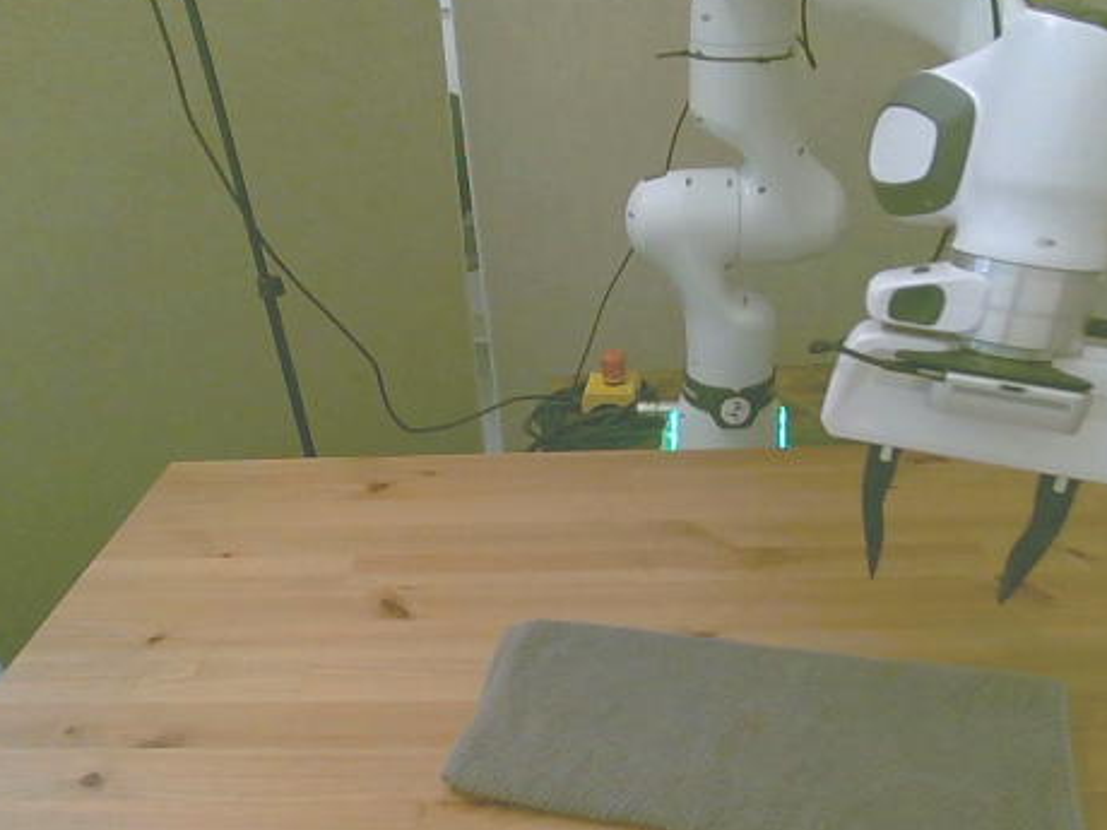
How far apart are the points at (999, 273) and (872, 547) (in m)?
0.195
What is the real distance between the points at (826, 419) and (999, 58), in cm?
22.2
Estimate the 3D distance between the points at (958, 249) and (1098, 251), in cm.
7.7
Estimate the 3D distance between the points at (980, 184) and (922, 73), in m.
0.097
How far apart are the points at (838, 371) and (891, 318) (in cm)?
4.7
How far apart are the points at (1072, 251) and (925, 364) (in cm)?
10.1
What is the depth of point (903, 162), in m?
0.578
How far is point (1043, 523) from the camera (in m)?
0.604
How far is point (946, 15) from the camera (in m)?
0.690
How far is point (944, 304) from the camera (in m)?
0.549
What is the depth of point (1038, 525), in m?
0.605
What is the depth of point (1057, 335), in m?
0.534
